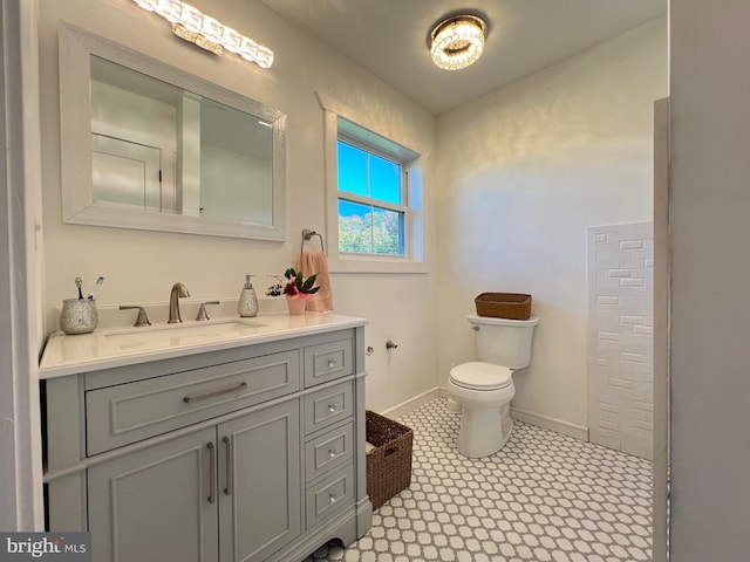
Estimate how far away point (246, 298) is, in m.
1.412
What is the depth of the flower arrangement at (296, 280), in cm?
147.6
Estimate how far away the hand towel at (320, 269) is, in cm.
169.7
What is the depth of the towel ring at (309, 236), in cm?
171.6
